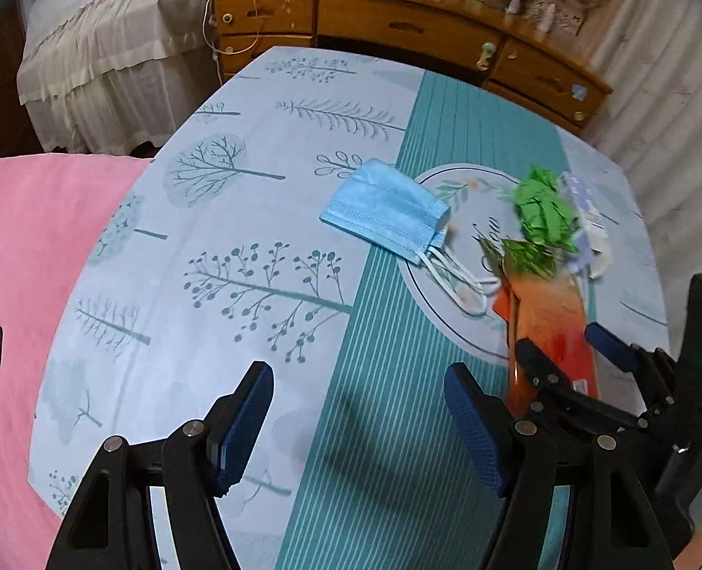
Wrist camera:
What's the camera depth reading for point (550, 203) in inches? Use a full sentence.
=> Relative to the camera, point (550, 203) sits at a depth of 8.6 inches.
Work out how far point (147, 147) is from point (541, 136). Use inches. Use a full sentence.
=> Point (147, 147) and point (541, 136) are 59.6 inches apart.
From the camera's point of view, which is nearer: point (418, 502) or point (147, 147)? Use a full sentence.
=> Comparing point (418, 502) and point (147, 147), the smaller distance from the camera belongs to point (418, 502).
depth from camera for point (294, 512)
Use inches. Use a full sentence.
=> The range from the camera to point (294, 512) is 5.7 inches.
